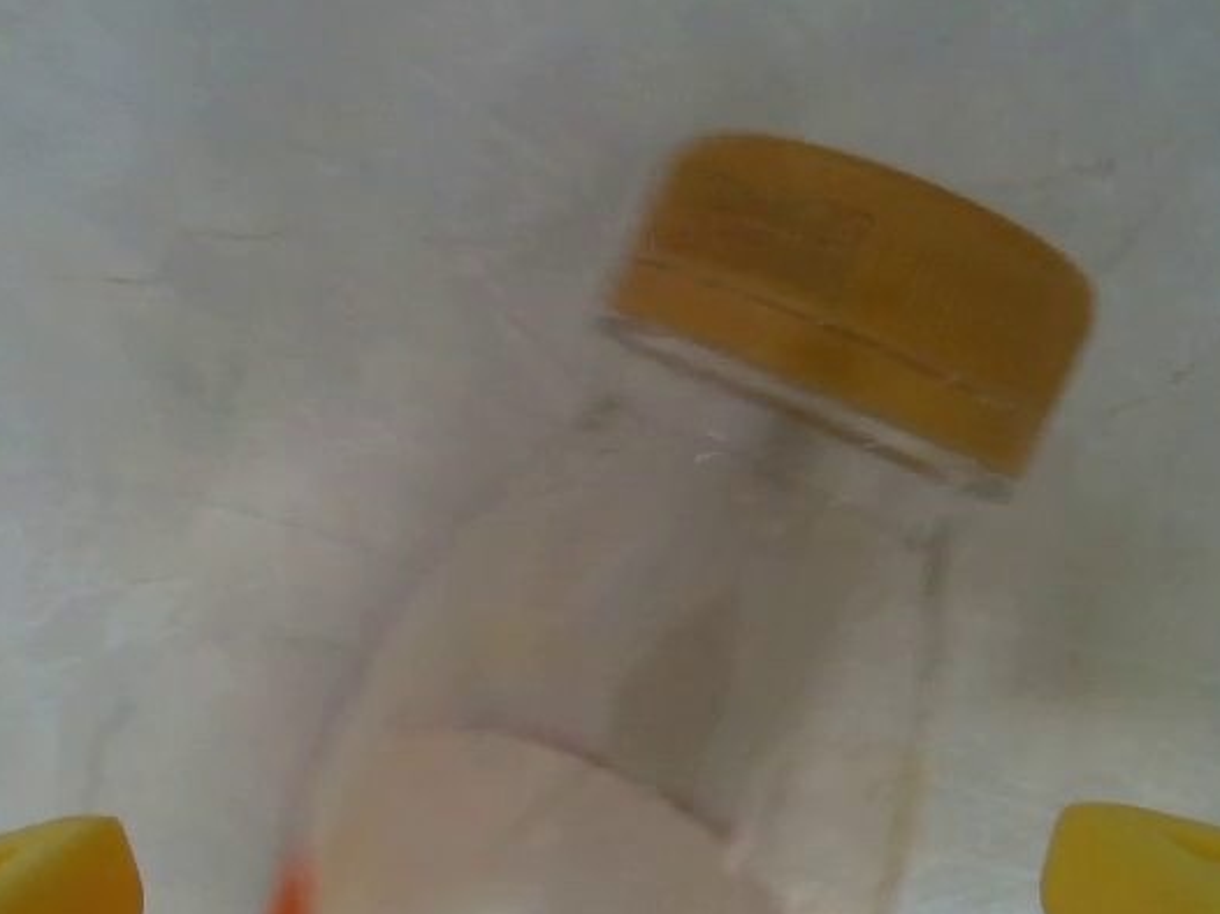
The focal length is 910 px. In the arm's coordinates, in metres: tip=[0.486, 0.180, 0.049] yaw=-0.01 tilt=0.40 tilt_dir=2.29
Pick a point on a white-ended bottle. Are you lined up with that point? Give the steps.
White-ended bottle: pixel (611, 813)
Spot straight below the gripper: (643, 744)
Offset right in the image ≈ -0.004 m
Offset up in the image ≈ -0.008 m
Image right, in the arm's axes = (cos(yaw), sin(yaw)) = (cos(-0.01), sin(-0.01)) = (1.000, -0.010)
Image up, in the arm's axes = (-sin(yaw), cos(yaw)) = (0.010, 1.000)
Move = offset right · image right + offset up · image up = -0.004 · (1.000, -0.010) + (-0.008) · (0.010, 1.000) = (-0.004, -0.008) m
New position = tip + move = (0.486, 0.180) + (-0.004, -0.008) = (0.482, 0.172) m
Length of the move = √((-0.004)² + (-0.008)²) = 0.009 m
Lined up (within 0.02 m)? 0.009 < 0.02, so yes
